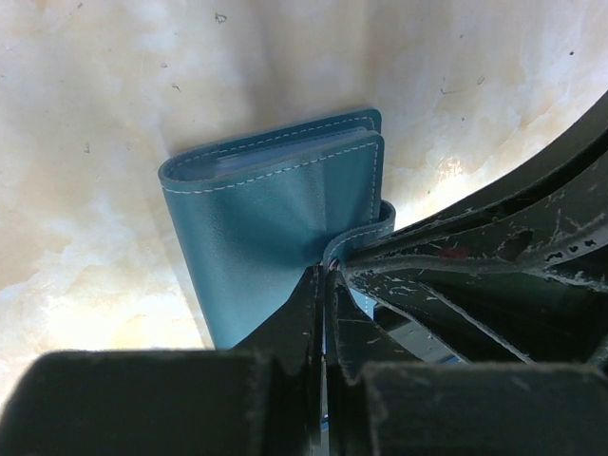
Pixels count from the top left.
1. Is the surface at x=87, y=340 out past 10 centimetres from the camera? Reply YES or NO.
YES.
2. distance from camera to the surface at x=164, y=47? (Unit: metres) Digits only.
0.112
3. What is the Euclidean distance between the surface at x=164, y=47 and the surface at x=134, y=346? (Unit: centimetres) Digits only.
11.6
